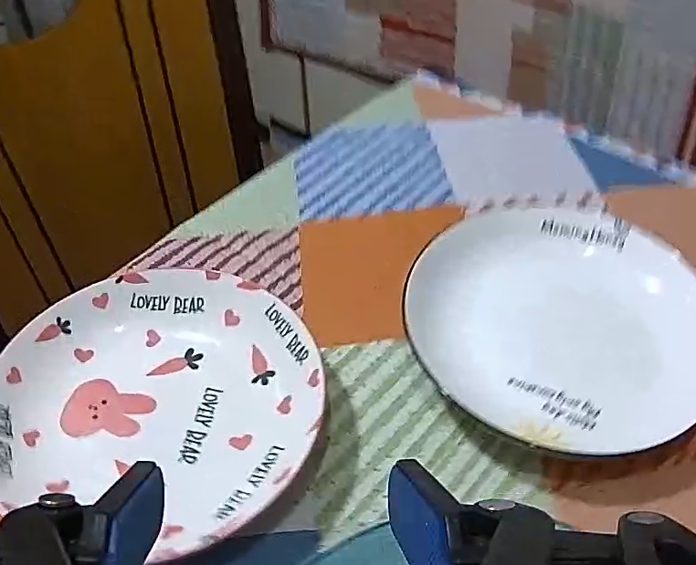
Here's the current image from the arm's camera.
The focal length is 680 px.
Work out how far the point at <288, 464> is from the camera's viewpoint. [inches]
12.8 in
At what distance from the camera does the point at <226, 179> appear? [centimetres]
73.5 cm
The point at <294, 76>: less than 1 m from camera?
no
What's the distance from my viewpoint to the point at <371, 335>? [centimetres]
41.8 cm
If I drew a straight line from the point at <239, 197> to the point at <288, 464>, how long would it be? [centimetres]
26.0 cm
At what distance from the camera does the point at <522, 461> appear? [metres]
0.351 m
